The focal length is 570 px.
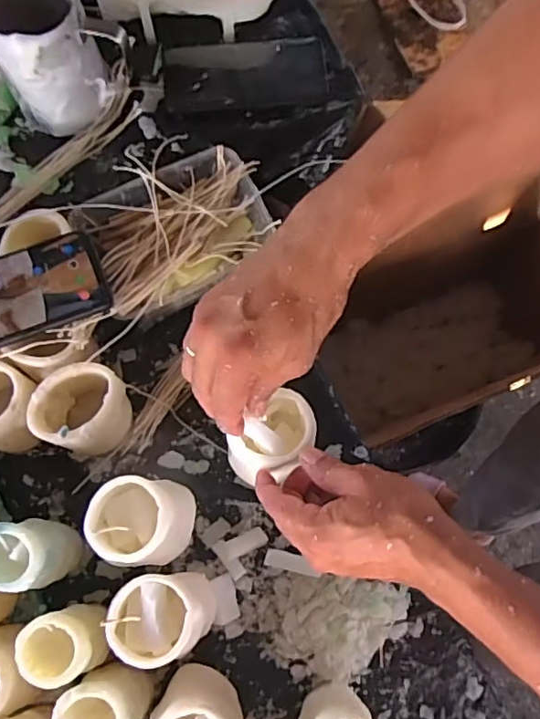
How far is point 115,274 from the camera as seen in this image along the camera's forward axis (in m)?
0.51

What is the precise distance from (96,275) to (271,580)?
30.8cm

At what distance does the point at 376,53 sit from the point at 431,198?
4.437 ft

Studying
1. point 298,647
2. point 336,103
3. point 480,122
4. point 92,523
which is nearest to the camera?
point 480,122

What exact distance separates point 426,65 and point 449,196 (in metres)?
1.34

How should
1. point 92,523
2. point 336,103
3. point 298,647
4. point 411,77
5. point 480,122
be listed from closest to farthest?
point 480,122
point 92,523
point 298,647
point 336,103
point 411,77

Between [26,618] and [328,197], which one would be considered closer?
[328,197]

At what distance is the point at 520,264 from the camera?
3.010ft

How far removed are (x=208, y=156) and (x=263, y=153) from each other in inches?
3.07

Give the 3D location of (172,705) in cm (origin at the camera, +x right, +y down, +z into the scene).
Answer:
(-6.9, 24.5, 37.4)

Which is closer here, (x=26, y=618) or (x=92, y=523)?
(x=92, y=523)

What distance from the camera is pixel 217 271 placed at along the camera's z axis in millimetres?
512

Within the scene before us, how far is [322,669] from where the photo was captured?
465 mm

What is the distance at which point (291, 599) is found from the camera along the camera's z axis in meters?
0.49

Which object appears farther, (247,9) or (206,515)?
(247,9)

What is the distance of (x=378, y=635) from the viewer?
46.9cm

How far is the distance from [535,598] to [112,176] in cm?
48.9

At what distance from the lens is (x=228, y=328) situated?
1.114ft

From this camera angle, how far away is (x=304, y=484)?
0.43 metres

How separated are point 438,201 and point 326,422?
243mm

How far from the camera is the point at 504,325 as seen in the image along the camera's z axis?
90.2 centimetres

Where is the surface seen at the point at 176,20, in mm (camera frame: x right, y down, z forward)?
(-96, -344, 633)

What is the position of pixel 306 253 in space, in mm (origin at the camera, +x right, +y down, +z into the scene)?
(21, -61, 346)
